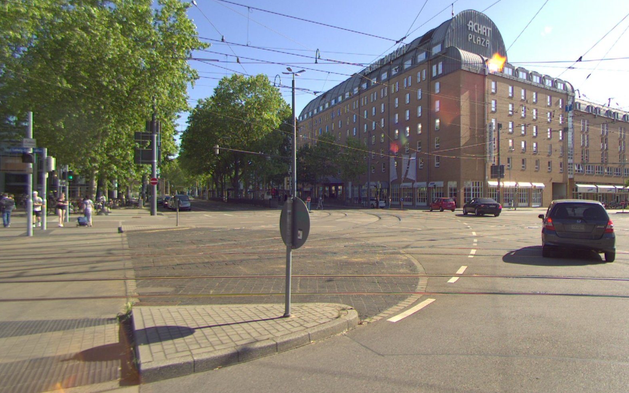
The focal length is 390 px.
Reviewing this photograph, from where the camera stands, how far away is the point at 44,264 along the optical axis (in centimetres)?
924

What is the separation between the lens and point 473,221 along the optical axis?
70.9 feet

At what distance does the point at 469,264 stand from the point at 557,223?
9.32ft

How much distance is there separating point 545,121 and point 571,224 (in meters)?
67.9

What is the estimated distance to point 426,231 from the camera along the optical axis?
16.7 meters

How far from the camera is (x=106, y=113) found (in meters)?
31.7

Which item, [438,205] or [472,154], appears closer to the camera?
[438,205]

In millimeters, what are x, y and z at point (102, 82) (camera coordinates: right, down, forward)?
(-14973, -7808, 28842)

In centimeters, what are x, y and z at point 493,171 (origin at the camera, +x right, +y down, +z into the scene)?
(2774, -375, 5917)

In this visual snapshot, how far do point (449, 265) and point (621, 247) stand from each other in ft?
22.9

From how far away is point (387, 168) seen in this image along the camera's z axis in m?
72.5

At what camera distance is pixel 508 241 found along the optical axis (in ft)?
42.6

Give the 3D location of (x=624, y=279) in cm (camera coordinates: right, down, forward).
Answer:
(578, 150, 704)

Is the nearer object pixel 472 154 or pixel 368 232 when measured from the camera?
pixel 368 232

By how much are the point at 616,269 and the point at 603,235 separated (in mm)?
1158

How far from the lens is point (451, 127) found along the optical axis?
56.5 meters

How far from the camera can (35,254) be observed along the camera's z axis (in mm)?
10858

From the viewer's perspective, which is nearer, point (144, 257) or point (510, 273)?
point (510, 273)

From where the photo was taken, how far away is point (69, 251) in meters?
11.2

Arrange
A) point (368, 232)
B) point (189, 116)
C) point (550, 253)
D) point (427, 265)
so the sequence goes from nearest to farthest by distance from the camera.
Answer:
point (427, 265)
point (550, 253)
point (368, 232)
point (189, 116)

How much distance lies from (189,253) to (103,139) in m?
29.0

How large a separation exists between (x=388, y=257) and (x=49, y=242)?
1077cm

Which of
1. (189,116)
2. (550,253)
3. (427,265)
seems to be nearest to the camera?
(427,265)
